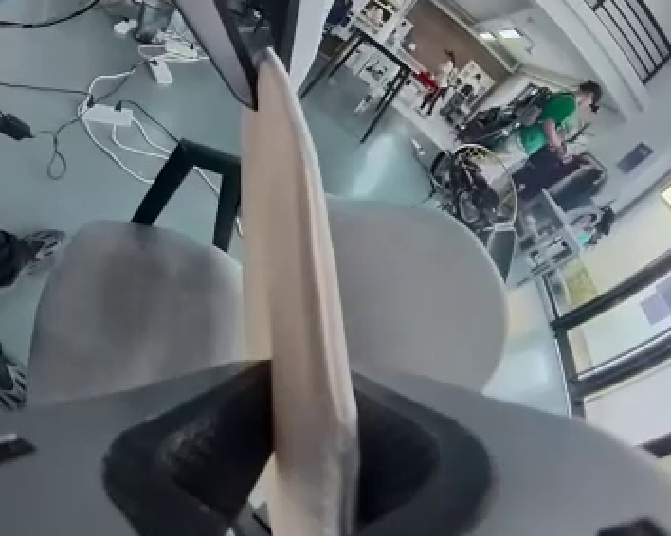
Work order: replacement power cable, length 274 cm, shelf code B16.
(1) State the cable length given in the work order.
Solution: The cable length is 274 cm.
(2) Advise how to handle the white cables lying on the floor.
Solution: Gather them up gently and avoid tugging on the plugs.
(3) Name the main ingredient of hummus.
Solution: Chickpeas
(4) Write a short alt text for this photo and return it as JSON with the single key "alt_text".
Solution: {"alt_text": "Tilted wide-angle view of a room with grey chairs, a pale board edge in front, and a person in a green top near a wheelchair."}
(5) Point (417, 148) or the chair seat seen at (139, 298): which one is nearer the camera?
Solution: chair seat seen at (139, 298)
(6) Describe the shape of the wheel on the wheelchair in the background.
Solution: It is round, like a hoop with spokes.
